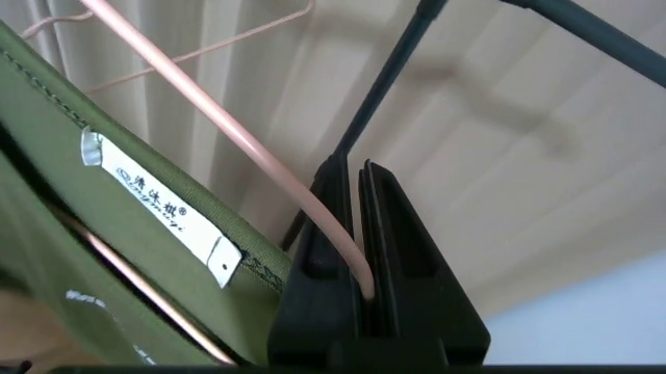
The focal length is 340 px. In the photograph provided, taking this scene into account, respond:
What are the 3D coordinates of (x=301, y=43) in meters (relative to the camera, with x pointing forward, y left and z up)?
(0.597, 0.058, 0.264)

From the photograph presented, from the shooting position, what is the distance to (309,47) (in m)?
0.597

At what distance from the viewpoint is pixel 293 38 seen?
0.597 metres

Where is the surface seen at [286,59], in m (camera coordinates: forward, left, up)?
(0.629, 0.088, 0.246)

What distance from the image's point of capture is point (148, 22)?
24.27 inches

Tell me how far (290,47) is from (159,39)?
0.858 feet

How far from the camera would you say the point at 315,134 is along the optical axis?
0.750m

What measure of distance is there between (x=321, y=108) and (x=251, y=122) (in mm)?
173

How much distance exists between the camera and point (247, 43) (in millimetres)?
630

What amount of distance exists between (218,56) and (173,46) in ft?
0.295

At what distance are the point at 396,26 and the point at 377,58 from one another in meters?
0.067

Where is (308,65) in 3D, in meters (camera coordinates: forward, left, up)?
(0.623, 0.046, 0.232)

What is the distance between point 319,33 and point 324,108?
163mm

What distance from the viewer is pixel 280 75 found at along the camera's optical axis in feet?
2.154

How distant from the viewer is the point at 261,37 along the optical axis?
0.614 meters

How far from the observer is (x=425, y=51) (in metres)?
0.563

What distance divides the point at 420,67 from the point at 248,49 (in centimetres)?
32.5

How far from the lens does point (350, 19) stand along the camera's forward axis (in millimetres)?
549
